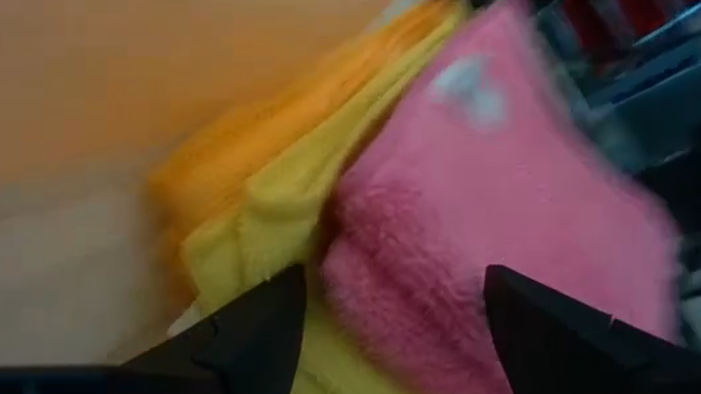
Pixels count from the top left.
[INFO] the spot at pixel (408,351) distance from lens: 0.110 m
[INFO] the spot at pixel (171,201) distance from lens: 0.113 m
[INFO] the spot at pixel (563,229) distance from lens: 0.160 m
[INFO] the spot at pixel (213,283) distance from lens: 0.098 m
[INFO] the spot at pixel (501,239) distance from lens: 0.134 m
